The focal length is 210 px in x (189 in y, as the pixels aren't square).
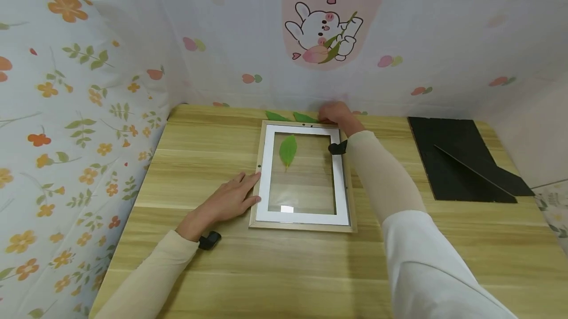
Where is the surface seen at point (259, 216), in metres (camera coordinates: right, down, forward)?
(-0.049, 0.139, 0.464)

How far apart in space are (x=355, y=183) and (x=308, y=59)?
0.342 meters

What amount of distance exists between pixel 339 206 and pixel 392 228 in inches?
7.70

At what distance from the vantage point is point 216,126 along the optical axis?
0.607 metres

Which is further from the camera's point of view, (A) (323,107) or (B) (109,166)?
(A) (323,107)

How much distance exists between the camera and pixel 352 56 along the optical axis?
1.497 feet

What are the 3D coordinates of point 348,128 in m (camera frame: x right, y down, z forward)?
(0.161, -0.084, 0.494)

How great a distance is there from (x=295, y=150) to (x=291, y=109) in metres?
0.174

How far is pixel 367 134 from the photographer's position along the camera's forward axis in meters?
0.435

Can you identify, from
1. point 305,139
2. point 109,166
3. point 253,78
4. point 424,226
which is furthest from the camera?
point 305,139

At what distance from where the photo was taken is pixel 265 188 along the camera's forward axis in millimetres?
500

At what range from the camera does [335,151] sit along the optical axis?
0.498 m

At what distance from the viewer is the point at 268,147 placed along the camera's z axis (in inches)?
22.12

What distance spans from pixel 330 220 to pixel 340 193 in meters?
0.076

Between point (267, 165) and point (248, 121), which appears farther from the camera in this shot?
point (248, 121)

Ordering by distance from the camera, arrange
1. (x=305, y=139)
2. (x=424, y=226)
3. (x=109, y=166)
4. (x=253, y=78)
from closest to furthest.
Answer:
1. (x=424, y=226)
2. (x=109, y=166)
3. (x=253, y=78)
4. (x=305, y=139)

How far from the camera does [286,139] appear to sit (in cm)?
56.5

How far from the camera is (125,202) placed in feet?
1.620

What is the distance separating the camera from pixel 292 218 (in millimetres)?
471

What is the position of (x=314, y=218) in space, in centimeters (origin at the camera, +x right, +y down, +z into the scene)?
(7.6, 14.8, 47.4)

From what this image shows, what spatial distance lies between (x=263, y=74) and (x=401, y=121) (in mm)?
455

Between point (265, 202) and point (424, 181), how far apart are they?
0.431 metres

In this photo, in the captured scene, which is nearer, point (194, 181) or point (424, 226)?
point (424, 226)
